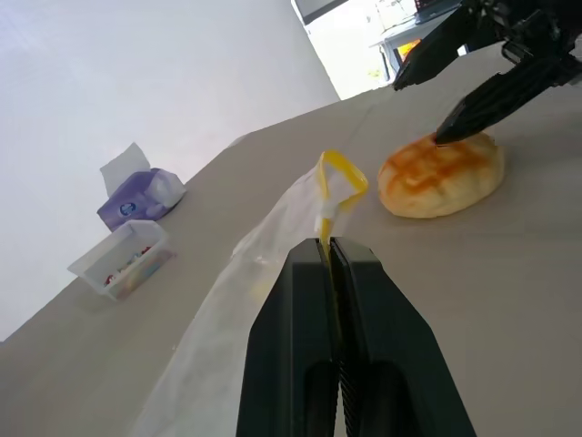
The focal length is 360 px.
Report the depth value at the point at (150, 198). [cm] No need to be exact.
Looks like 62 centimeters.
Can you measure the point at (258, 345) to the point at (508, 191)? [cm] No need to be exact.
23 centimeters
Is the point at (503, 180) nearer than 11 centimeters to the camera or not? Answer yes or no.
No.
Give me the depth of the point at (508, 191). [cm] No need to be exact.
The point at (508, 191) sits about 24 centimeters away.
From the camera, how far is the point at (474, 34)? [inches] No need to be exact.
10 inches.
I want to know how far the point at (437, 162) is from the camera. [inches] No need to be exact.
10 inches or so.
